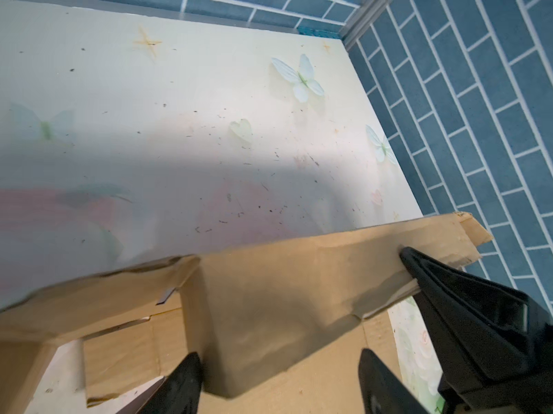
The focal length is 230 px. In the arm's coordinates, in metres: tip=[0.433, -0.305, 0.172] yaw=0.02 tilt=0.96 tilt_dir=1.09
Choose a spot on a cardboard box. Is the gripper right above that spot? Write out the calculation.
Cardboard box: at (272, 299)
Where the gripper would land: (275, 361)
Offset right in the picture ≈ -0.002 m
Offset up in the picture ≈ 0.022 m
Picture right, in the arm's axes = (cos(yaw), sin(yaw)) = (cos(0.02), sin(0.02)) = (1.000, 0.020)
Picture up, in the arm's axes = (-sin(yaw), cos(yaw)) = (-0.020, 1.000)
Move = offset right · picture right + offset up · picture up = -0.002 · (1.000, 0.020) + 0.022 · (-0.020, 1.000) = (-0.002, 0.022) m
New position = tip + move = (0.433, -0.305) + (-0.002, 0.022) = (0.431, -0.283) m
Length of the move = √((-0.002)² + 0.022²) = 0.022 m
Lined up (within 0.02 m)? 0.022 ≥ 0.02, so no
